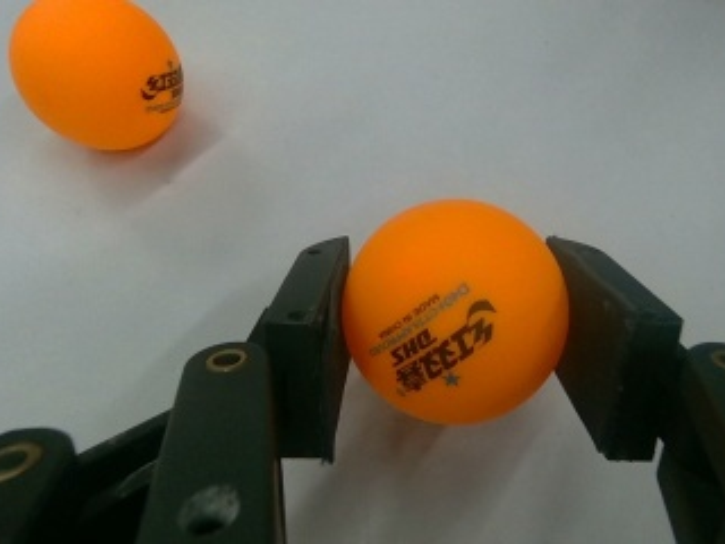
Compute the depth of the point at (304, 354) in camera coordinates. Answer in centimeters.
about 7.4 cm
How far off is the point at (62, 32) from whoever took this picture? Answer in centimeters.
about 12.1 cm
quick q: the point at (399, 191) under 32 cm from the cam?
yes
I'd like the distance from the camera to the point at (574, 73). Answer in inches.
about 6.7 in
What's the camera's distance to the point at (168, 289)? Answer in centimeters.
about 13.0 cm
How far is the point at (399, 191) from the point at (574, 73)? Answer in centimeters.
about 8.3 cm
